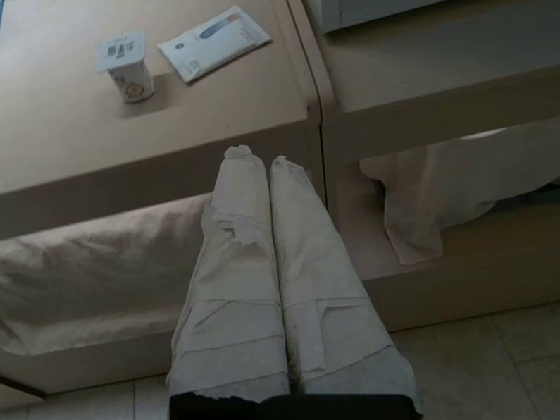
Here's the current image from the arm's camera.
Operator: Find the distance between the cup at (129, 72) and the camera. No need to be exact.
Robot: approximately 0.51 metres
Operator: How long would a straight line from the cup at (129, 72) to the point at (502, 235) be? No need to be exact.
Robot: approximately 0.77 metres
Operator: If you stretched a string from the point at (81, 325) straight to the point at (420, 53), how long would it be? No need to be exact.
Robot: approximately 0.82 metres
Operator: What depth does the camera see the point at (420, 53) at? No need to be exact.
Robot: approximately 0.53 metres
Operator: The point at (157, 1): less than 0.43 metres from camera? Yes or no?
Robot: no
Operator: Of the point at (81, 325) and the point at (183, 20), which has the smaller depth?
Robot: the point at (183, 20)
